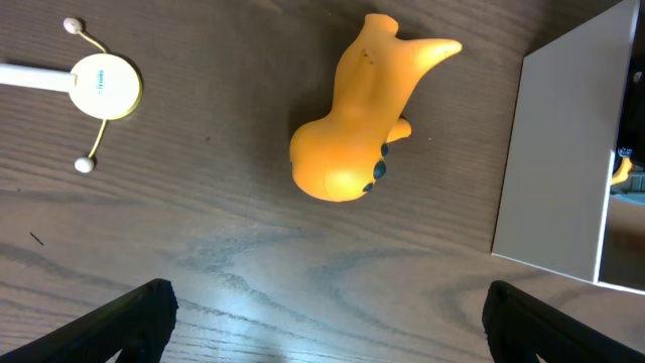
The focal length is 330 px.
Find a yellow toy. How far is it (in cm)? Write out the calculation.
Pixel: (339, 144)
Edges: (314, 196), (409, 40)
Apparent span = √((409 - 314)² + (196 - 40)²) = 183 px
True span ≈ 12.9 cm
Depth = focal length × true span / apparent span = 330 × 12.9 / 183 = 23.3 cm
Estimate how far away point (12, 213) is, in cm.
24.7
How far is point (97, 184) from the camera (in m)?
0.255
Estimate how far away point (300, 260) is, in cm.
27.3
